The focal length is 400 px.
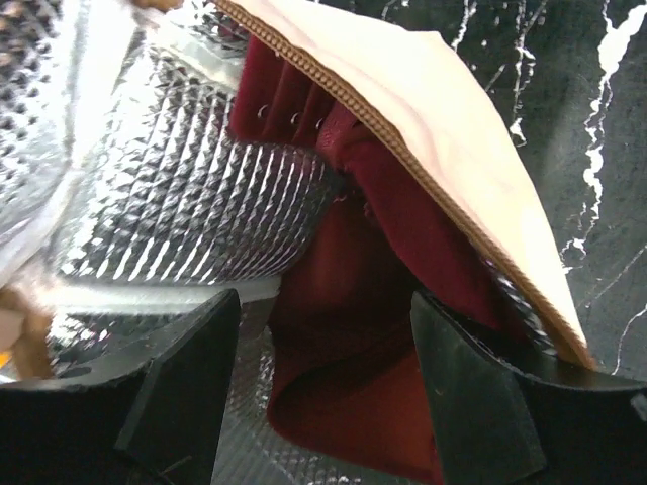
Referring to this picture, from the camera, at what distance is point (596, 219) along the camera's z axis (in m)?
0.207

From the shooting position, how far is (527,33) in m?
0.188

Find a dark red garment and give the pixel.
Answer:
(344, 304)

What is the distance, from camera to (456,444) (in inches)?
3.88

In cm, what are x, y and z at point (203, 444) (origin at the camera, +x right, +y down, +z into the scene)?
(-3.4, 5.4, 10.7)

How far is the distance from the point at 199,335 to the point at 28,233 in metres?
0.054

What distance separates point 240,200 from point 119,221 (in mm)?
36

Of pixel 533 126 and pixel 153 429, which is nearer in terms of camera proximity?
pixel 153 429

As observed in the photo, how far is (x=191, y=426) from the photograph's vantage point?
9.8 centimetres

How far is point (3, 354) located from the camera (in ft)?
0.349

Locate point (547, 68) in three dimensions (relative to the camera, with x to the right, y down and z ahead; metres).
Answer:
(0.107, -0.087, 0.190)

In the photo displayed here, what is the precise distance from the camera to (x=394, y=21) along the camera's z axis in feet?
0.677

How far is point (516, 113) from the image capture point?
0.202m

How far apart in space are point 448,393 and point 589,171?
0.159 meters

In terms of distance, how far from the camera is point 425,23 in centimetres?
20.1

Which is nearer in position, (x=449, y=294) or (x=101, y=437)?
(x=101, y=437)

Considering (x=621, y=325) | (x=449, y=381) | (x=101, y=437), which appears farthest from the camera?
(x=621, y=325)

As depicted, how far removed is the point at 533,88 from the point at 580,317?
0.133 meters
